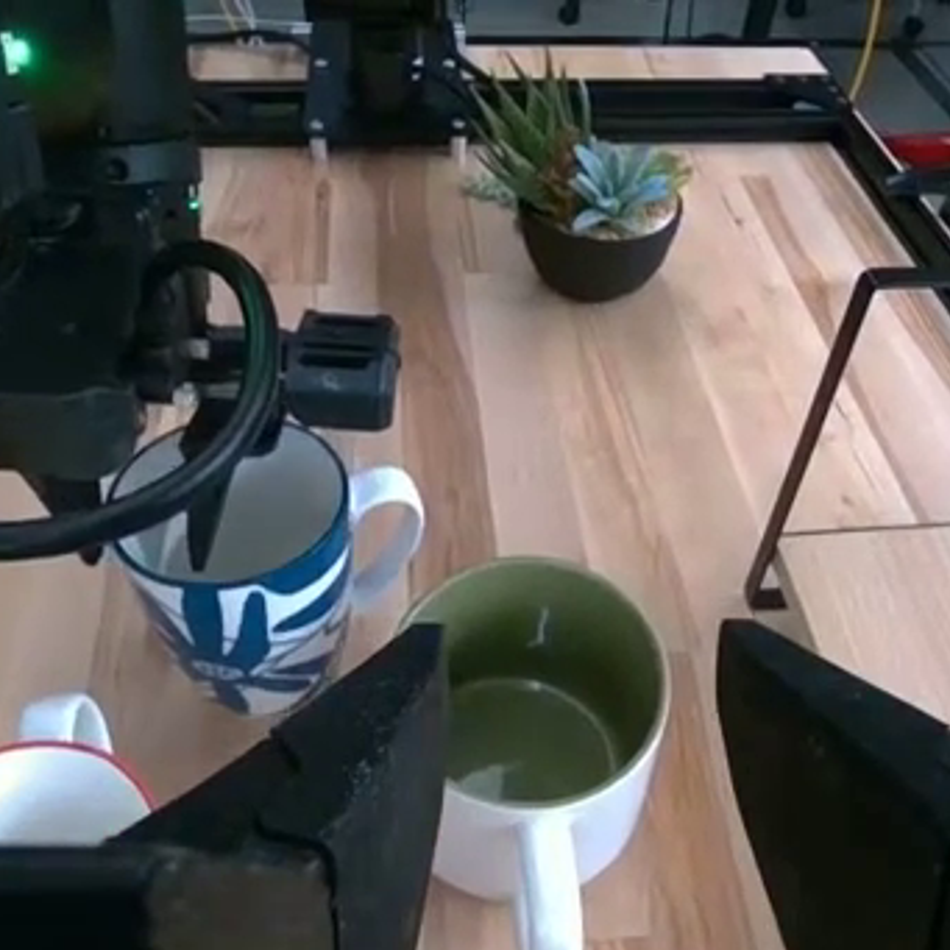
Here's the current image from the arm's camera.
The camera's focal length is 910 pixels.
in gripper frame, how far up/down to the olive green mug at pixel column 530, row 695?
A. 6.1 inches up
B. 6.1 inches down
B
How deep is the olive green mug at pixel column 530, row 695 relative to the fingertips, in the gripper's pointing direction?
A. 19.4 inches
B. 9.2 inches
B
